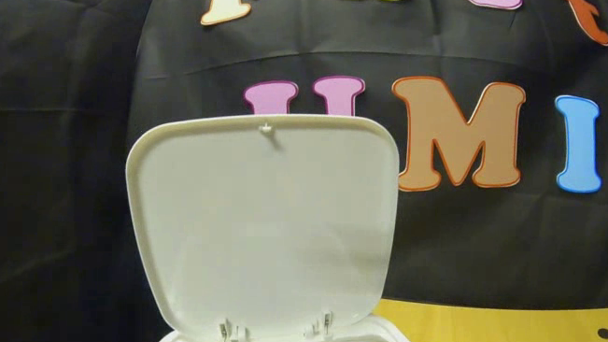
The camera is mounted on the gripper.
**does the point at column 136, row 274 exceed 50 cm in distance from the camera**
yes

**Measure the straight-line distance from the point at column 521, row 96 to the point at column 261, row 53.**
around 66.5 cm

**Quick check: how far is the point at column 136, row 274 from the point at column 225, row 291?**
around 79.5 cm

**What distance is the point at column 261, row 53 from the camera at?**
around 74.1 cm

**How far does the point at column 225, row 291 lie from the point of view of this shot?**
around 19.6 cm

**Estimate how far from the lens the point at column 521, row 96 is.**
around 55.0 cm

**What depth does the camera see the point at column 141, row 59 at?**
around 80.7 cm

**Find the distance between the point at column 458, row 324 and the camera.**
around 50.1 cm

